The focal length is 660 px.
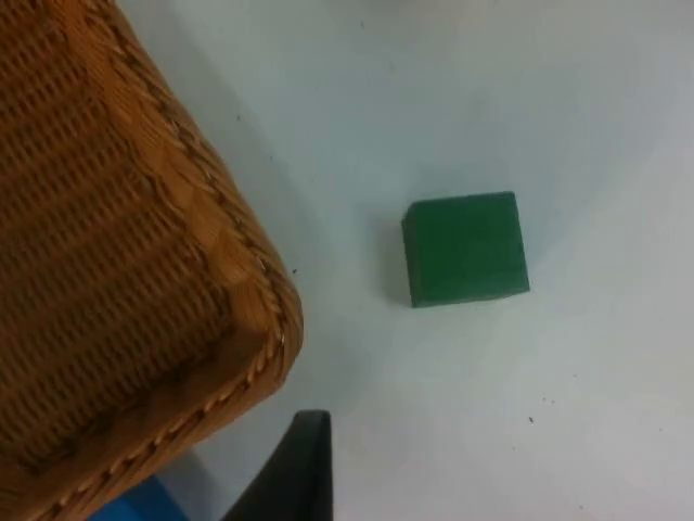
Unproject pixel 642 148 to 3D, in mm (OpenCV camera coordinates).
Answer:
(161, -69, 370)

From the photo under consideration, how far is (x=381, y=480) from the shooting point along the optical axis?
1.111ft

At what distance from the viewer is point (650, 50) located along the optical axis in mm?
380

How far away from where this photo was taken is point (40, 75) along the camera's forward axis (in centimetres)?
35.6

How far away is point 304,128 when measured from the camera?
367 mm

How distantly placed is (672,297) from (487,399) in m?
0.11

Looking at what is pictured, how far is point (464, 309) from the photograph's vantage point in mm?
354

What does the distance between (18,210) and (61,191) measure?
2.3cm

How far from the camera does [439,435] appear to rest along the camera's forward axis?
0.34m

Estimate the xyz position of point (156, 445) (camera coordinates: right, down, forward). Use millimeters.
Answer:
(-80, 71, 277)

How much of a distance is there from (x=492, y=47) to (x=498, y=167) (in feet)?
0.23

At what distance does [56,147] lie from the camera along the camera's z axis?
0.35 m

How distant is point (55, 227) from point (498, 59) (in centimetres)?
25.6

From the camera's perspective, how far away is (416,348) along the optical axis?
35.0 centimetres

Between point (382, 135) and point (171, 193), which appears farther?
point (382, 135)

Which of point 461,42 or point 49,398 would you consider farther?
point 461,42

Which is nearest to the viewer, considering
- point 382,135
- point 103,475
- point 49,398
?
point 103,475

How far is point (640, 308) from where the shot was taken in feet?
1.17

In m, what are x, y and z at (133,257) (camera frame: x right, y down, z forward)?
(-0.111, -0.008, 0.342)

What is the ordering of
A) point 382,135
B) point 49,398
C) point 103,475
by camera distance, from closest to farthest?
point 103,475, point 49,398, point 382,135

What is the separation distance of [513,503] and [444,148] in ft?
0.62

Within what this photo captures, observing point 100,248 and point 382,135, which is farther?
point 382,135

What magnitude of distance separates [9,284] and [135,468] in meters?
0.13
